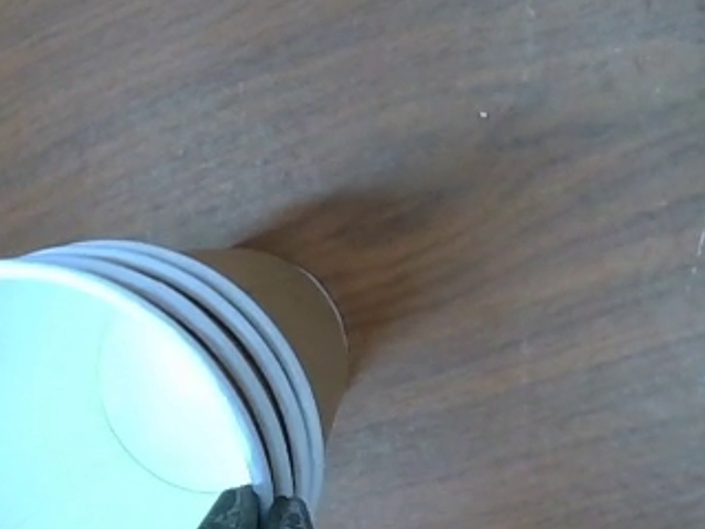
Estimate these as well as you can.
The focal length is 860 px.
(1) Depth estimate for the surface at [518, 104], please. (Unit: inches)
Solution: Roughly 9.7 in from the viewpoint.
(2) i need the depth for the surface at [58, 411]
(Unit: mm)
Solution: Roughly 187 mm from the viewpoint.
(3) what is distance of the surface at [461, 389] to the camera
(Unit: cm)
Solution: 26.0 cm or so.
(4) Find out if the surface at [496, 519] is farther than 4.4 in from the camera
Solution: Yep
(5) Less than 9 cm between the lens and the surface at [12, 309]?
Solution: Nope
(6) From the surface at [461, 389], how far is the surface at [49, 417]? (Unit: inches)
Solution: That's roughly 4.9 in.
